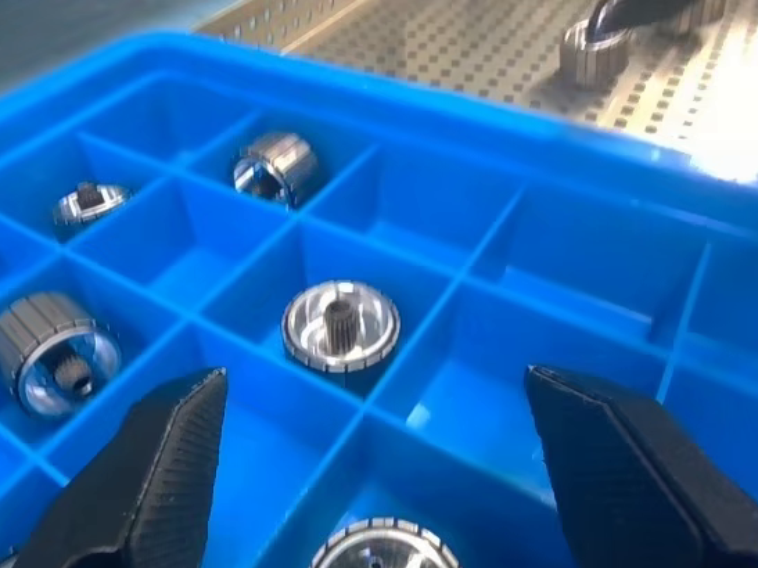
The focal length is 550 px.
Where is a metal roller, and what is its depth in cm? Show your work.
Position in the image: (56, 353)
Opposite edges: (7, 386), (92, 318)
Span in the image = √((92 − 7)² + (386 − 318)²) = 109 px
Real span ≈ 3.0 cm
Depth = focal length × real span ÷ span in the image = 550 × 3.0 ÷ 109 = 15.1 cm
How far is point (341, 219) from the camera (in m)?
0.196
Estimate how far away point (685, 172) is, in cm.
14.9
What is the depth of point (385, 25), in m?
0.393
